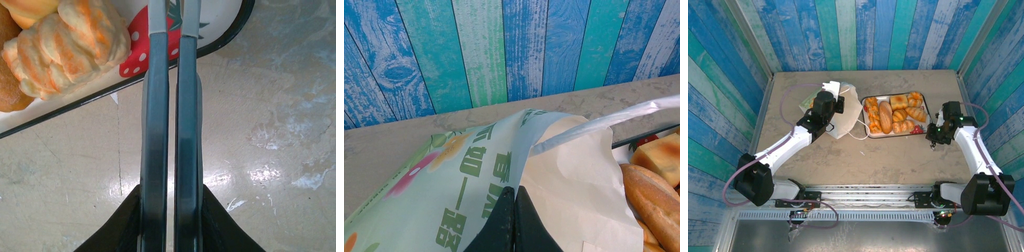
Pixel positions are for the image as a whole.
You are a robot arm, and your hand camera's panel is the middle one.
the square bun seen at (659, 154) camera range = 34.2 cm
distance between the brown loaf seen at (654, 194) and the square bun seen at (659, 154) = 8.5 cm
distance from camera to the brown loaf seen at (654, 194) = 28.9 cm
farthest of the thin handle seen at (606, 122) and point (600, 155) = Point (600, 155)
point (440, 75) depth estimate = 46.5 cm
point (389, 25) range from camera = 37.6 cm
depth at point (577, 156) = 15.9 cm
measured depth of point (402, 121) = 49.1 cm
